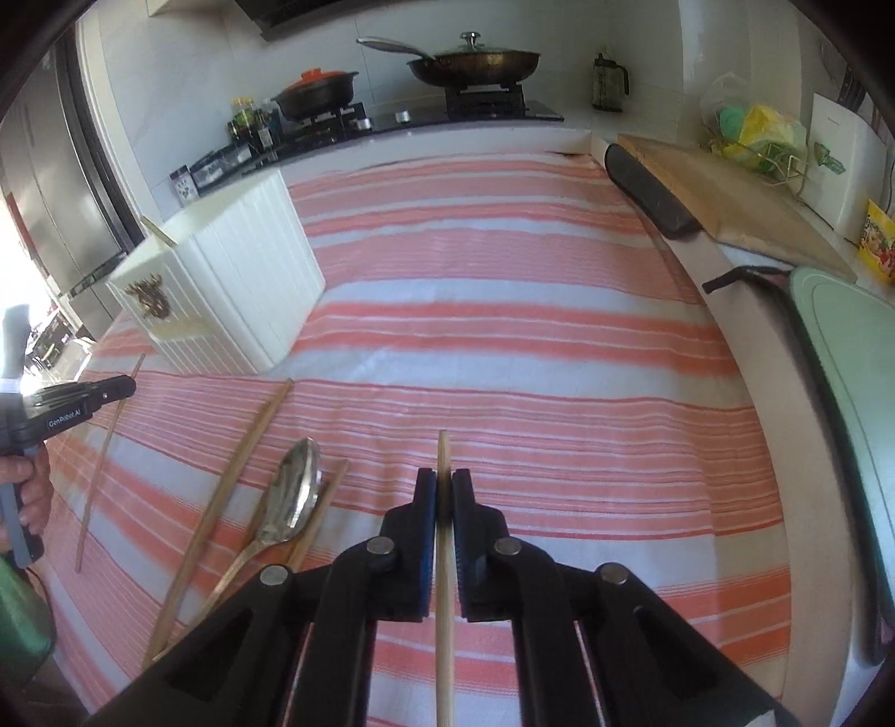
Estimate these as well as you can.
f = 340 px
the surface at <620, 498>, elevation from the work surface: 0.0 inches
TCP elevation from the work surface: 1.6 inches
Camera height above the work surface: 6.5 inches
